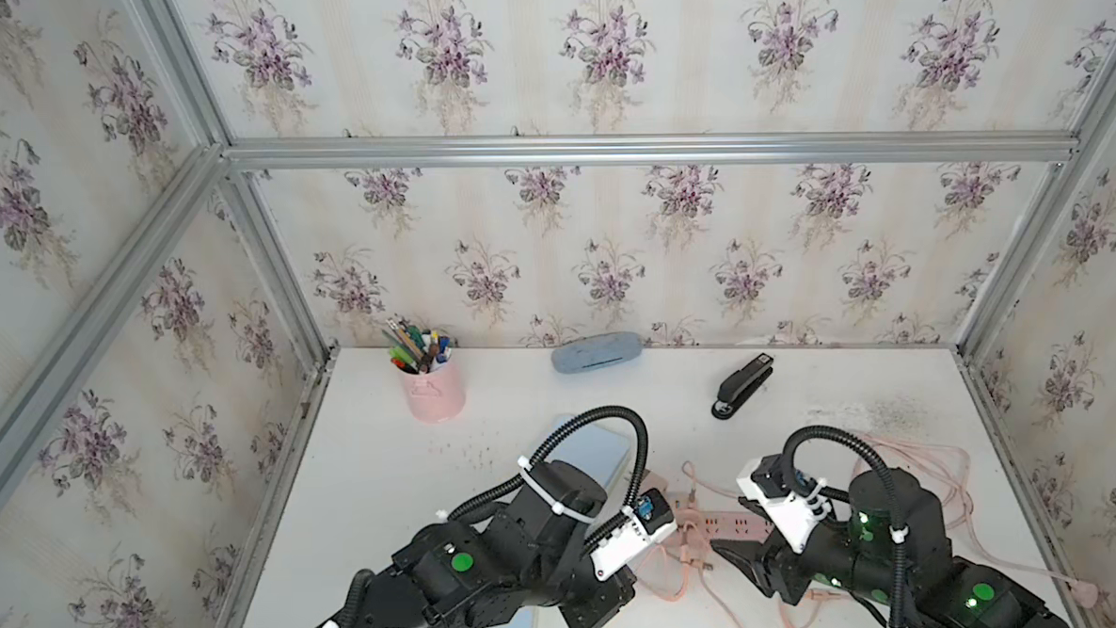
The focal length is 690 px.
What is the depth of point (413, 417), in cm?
111.8
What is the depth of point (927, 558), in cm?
55.1
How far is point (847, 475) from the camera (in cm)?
106.1
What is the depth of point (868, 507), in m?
0.55
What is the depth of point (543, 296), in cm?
118.3
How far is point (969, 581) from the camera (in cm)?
55.3
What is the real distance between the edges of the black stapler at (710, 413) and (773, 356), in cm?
14.9
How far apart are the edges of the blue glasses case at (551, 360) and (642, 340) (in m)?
0.16
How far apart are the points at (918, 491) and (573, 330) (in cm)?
77.9
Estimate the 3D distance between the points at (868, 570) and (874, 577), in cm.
0.8
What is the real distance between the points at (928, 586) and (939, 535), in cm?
4.4
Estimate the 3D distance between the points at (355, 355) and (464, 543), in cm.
81.7
